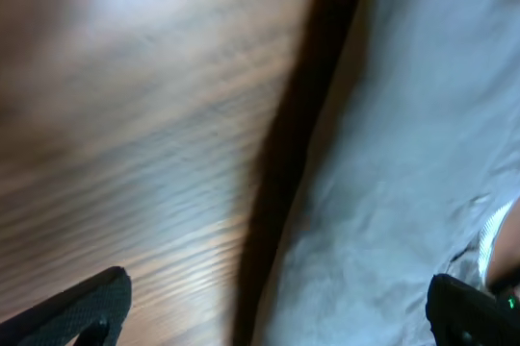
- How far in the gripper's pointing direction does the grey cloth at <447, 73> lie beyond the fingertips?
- The forward distance from the fingertips along the gripper's pointing direction to the grey cloth at <447, 73> is 7.1 cm.
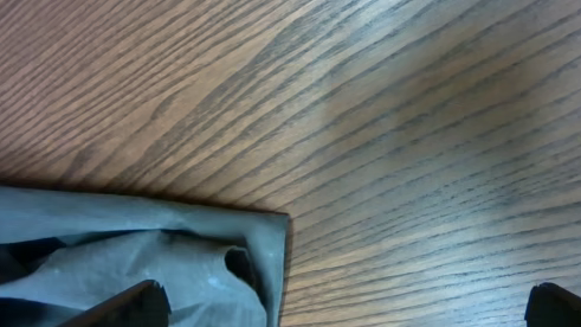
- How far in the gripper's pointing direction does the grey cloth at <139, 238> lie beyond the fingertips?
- The forward distance from the fingertips along the gripper's pointing direction to the grey cloth at <139, 238> is 11.2 cm.
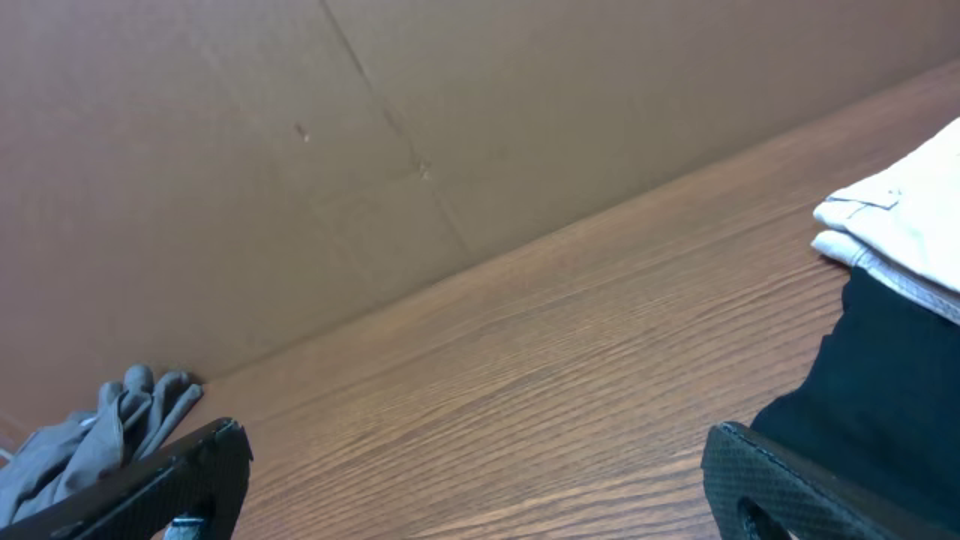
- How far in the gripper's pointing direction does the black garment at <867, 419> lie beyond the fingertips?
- The forward distance from the fingertips along the gripper's pointing direction to the black garment at <867, 419> is 12.0 cm.
